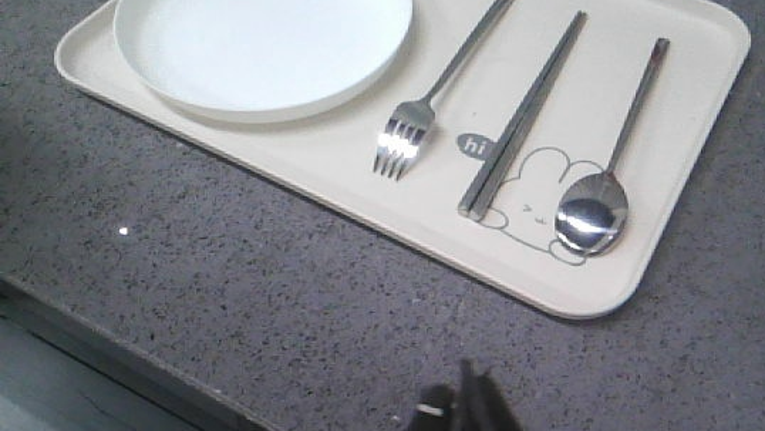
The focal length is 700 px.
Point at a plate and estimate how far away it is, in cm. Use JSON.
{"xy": [258, 22], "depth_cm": 46.1}
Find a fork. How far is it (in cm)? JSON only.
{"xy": [413, 118], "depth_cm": 40.1}
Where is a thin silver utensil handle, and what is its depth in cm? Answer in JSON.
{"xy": [478, 197], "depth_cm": 38.5}
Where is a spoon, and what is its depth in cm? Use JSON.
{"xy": [592, 211], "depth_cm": 37.6}
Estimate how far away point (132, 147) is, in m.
0.407
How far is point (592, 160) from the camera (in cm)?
40.8
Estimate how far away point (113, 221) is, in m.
0.378
